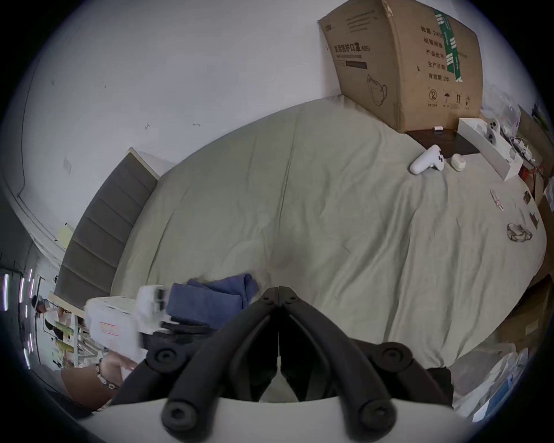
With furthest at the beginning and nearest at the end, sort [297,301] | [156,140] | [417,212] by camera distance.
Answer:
1. [156,140]
2. [417,212]
3. [297,301]

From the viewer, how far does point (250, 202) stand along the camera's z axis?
0.44 m

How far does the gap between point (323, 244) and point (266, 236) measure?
12.5cm

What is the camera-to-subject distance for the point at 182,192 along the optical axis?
2.232ft

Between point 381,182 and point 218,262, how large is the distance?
0.42m

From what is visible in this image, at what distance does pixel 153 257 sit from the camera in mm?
495

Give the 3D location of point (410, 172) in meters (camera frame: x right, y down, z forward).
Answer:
(0.322, -0.119, 0.299)

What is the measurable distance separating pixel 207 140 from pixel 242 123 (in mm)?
274

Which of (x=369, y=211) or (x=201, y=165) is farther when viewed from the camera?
(x=201, y=165)

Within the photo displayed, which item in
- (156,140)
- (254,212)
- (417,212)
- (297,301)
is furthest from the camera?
(156,140)

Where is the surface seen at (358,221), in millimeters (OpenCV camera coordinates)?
(156, 0, 290)

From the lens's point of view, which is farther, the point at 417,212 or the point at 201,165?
the point at 201,165

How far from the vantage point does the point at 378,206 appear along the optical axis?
0.29 metres

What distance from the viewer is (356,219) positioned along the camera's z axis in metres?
0.29

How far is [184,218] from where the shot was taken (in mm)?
535

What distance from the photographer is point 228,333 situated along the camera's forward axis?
0.196 ft

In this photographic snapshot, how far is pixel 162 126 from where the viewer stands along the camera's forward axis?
32.53 inches

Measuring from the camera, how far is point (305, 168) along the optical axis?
0.43 metres

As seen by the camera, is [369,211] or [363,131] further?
[363,131]

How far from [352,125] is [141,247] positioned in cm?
102.7

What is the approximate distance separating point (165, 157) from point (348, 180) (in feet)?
4.27

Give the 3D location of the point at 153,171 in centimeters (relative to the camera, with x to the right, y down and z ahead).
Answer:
(-103.9, -42.8, 108.9)

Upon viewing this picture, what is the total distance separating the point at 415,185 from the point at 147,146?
1.54m
